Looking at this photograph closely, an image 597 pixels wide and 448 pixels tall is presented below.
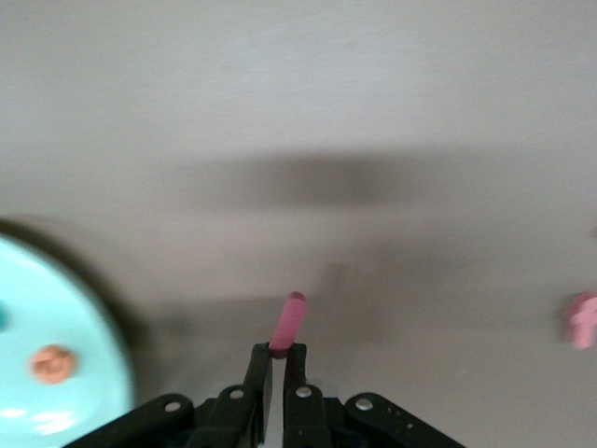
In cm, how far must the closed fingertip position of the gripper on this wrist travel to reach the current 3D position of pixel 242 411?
5.7

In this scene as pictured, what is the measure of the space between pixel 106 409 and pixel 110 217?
12.6 centimetres

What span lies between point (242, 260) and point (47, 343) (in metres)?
0.140

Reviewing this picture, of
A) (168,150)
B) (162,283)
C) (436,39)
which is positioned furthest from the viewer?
(162,283)

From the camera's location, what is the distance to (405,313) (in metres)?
0.216

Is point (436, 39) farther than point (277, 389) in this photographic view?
No

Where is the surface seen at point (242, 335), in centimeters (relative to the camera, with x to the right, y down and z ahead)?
(-3.7, 6.7, 22.7)

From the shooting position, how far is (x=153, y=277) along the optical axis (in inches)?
8.60

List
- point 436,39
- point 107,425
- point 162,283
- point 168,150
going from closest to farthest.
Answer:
point 107,425 → point 436,39 → point 168,150 → point 162,283

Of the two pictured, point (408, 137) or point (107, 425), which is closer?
point (107, 425)

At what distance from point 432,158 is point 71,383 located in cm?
26.5

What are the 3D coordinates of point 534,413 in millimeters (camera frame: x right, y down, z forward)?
(149, 119, 230)

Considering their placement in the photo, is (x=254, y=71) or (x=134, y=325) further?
(x=134, y=325)

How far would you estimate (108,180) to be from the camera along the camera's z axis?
0.204 meters

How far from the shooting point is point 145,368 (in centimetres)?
23.7

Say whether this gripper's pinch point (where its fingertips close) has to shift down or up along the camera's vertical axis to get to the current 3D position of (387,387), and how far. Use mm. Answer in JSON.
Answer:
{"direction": "down", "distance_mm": 40}

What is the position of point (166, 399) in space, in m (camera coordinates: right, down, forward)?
(-0.042, 0.053, 0.111)

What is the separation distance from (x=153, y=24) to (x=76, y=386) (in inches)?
8.94

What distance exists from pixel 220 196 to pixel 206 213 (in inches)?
0.52

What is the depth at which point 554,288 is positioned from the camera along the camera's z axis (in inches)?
8.14

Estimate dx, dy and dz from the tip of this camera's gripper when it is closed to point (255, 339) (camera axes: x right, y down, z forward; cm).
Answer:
(-1.9, 0.8, 6.3)

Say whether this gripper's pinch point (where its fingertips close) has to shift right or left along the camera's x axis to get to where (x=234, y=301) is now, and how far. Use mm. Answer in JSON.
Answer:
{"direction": "left", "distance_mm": 30}

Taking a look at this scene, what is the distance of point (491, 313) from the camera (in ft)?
0.699

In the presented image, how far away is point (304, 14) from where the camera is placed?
0.177 m

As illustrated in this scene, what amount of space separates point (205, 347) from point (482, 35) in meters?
0.233

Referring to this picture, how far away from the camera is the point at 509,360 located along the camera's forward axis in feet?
0.725

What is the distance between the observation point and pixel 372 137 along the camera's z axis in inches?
7.49
